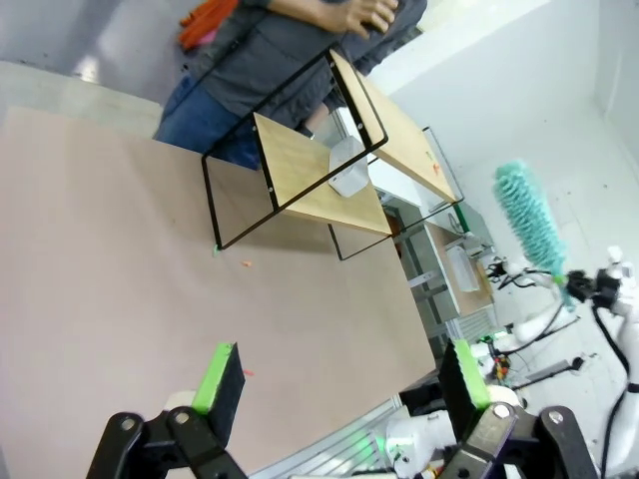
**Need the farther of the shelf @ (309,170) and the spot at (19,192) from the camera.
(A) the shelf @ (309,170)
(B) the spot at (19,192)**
(A)

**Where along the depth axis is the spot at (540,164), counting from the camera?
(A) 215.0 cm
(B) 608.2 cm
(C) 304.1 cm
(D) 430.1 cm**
(C)

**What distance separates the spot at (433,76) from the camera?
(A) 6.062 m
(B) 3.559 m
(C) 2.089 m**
(C)

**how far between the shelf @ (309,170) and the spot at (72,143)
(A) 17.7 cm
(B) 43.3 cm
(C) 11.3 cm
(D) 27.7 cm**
(B)

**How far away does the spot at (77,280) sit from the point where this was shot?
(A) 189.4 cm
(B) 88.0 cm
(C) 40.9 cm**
(C)

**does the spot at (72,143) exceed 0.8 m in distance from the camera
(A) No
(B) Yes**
(A)

